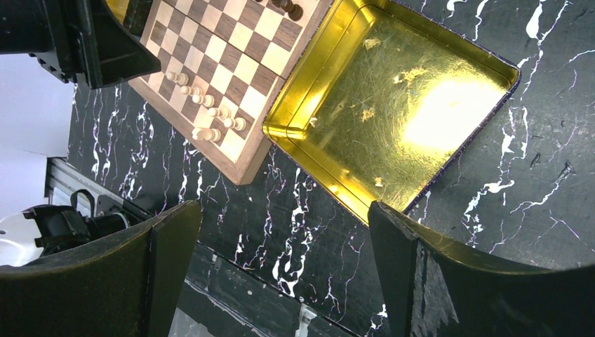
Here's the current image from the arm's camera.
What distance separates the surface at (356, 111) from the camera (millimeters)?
Close to 324mm.
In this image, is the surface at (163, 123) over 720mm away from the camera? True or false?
false
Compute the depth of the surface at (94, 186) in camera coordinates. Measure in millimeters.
I'd estimate 609mm.
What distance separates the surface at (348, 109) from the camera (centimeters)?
32.9cm.
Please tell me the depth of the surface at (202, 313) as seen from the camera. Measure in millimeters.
Its depth is about 460mm.
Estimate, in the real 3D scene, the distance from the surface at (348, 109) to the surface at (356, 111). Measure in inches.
Straight line: 0.4in.
